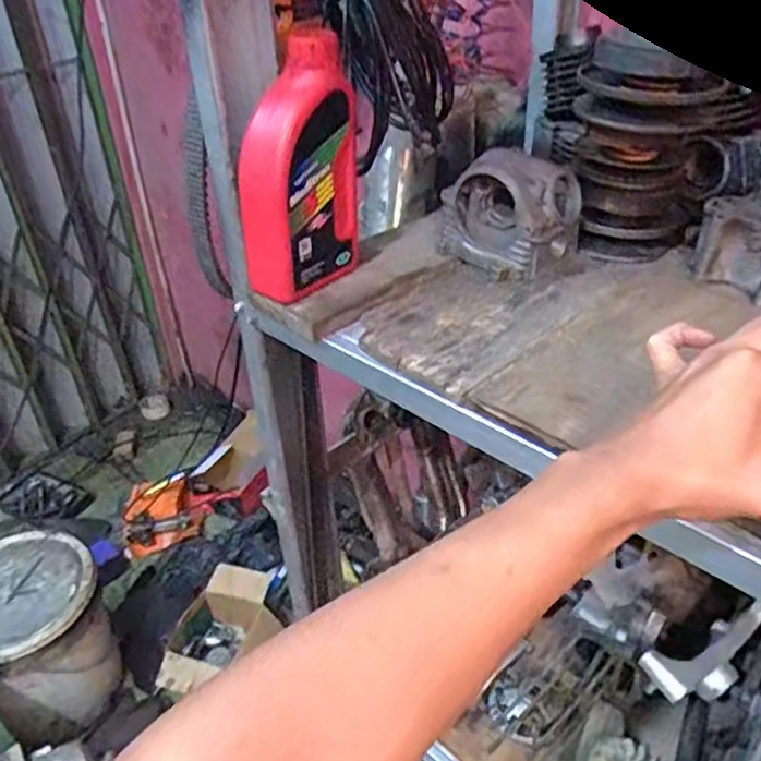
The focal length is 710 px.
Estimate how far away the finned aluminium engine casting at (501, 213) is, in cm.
74.2
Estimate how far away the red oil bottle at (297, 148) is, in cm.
64.1
